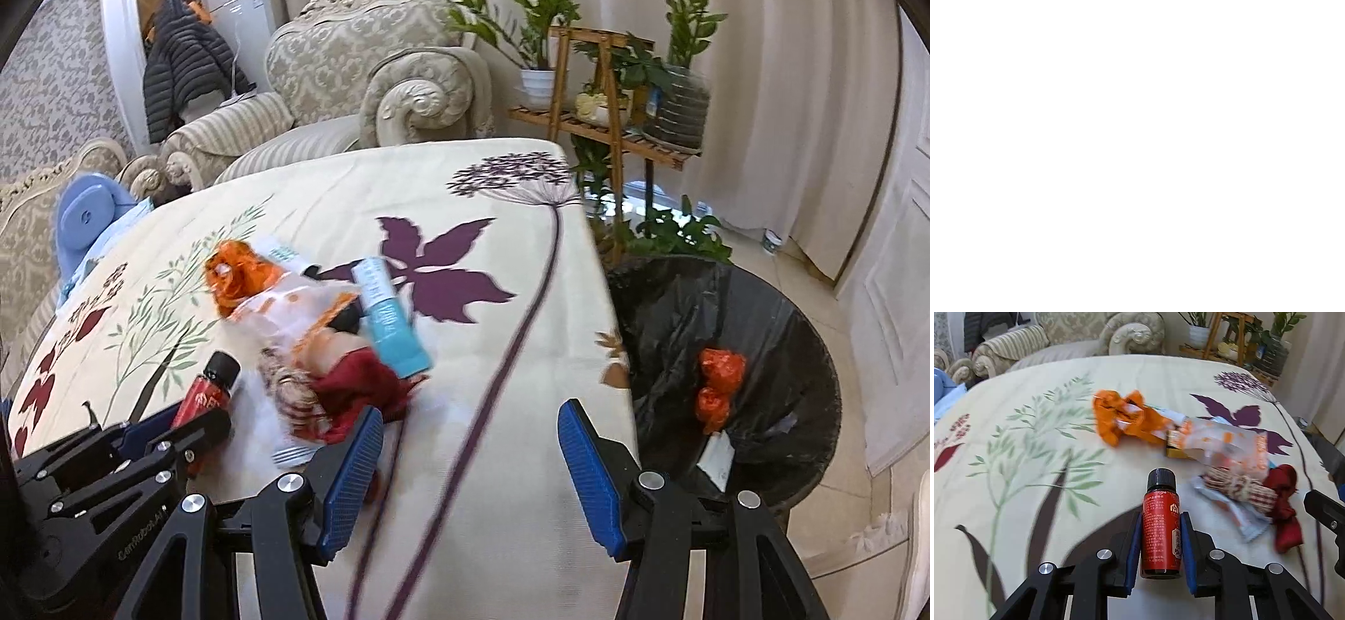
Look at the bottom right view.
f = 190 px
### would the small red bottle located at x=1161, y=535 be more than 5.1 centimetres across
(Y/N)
N.

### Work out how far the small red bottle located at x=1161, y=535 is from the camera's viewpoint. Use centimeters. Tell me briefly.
Estimated at 9.9 centimetres.

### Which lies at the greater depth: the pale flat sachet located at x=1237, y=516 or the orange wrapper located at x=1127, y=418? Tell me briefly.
Farther: the orange wrapper

